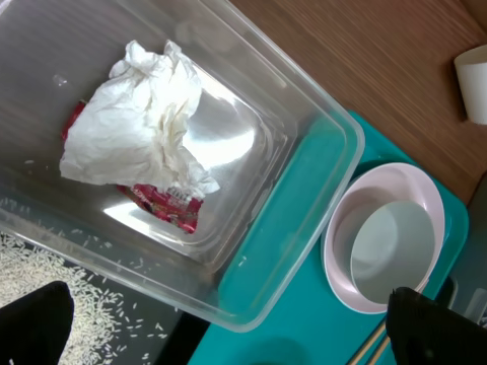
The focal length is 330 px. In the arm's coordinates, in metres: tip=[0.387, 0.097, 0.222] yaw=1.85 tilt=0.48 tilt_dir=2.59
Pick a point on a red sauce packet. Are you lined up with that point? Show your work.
Red sauce packet: pixel (175, 207)
Going straight down, the gripper lands at: (147, 193)
Gap right in the image ≈ 0.022 m
Gap up in the image ≈ -0.014 m
Image right, in the arm's axes = (cos(yaw), sin(yaw)) = (cos(1.85), sin(1.85)) = (-0.276, 0.961)
Image up, in the arm's axes = (-sin(yaw), cos(yaw)) = (-0.961, -0.276)
Move = gap right × image right + gap up × image up = 0.022 × (-0.276, 0.961) + (-0.014) × (-0.961, -0.276) = (0.007, 0.025) m
Target = tip + move = (0.387, 0.097) + (0.007, 0.025) = (0.394, 0.122) m
Distance to move = √(0.007² + 0.025²) = 0.026 m
Lined up (within 0.02 m)? 0.026 ≥ 0.02, so no
